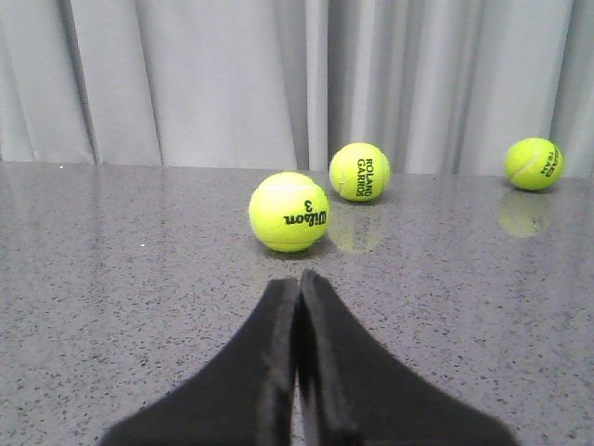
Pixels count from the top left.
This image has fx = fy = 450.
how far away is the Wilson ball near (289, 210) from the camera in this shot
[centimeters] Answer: 36.3 cm
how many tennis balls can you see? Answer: three
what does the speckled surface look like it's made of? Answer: stone, maybe granite
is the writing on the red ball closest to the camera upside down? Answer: yes, but that ball's yellow-green, not red
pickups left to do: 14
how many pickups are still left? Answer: there are 14 pickups left.
